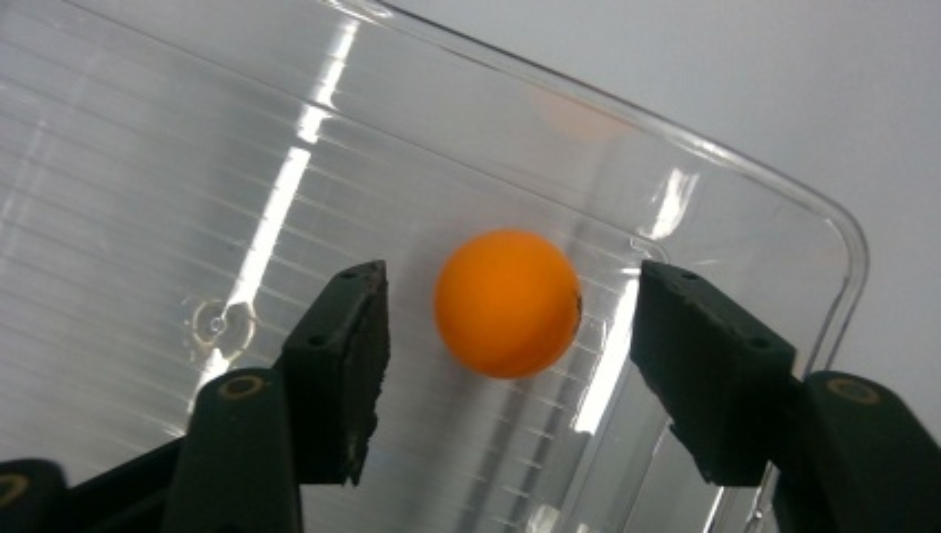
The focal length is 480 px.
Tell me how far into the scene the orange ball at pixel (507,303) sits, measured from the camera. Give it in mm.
119 millimeters
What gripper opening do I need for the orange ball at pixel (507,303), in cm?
3.9 centimeters
